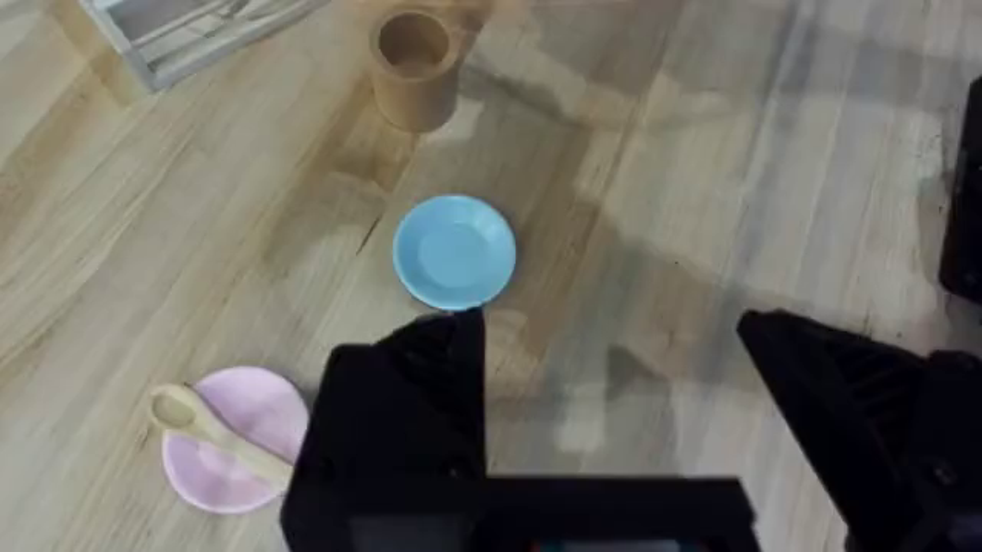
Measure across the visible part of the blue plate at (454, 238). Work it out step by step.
True span ≈ 7.8 cm
Edges: (393, 253), (514, 253)
Apparent span = 514 - 393 = 121 px
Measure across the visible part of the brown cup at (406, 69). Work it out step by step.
True span ≈ 5.3 cm
Edges: (373, 69), (458, 69)
Apparent span = 458 - 373 = 85 px
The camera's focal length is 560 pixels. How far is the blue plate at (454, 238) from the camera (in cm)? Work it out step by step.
Distance = focal length × true span / apparent span = 560 × 7.8 / 121 = 36.1 cm
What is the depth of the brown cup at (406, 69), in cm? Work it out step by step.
Distance = focal length × true span / apparent span = 560 × 5.3 / 85 = 34.9 cm
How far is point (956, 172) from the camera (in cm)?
43.4
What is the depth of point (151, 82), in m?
0.38
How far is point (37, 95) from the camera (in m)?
0.37
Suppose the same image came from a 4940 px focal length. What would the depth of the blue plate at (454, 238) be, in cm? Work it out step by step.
Distance = focal length × true span / apparent span = 4940 × 7.8 / 121 = 318.4 cm
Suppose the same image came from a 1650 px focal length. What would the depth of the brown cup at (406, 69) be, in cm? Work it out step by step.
Distance = focal length × true span / apparent span = 1650 × 5.3 / 85 = 102.9 cm
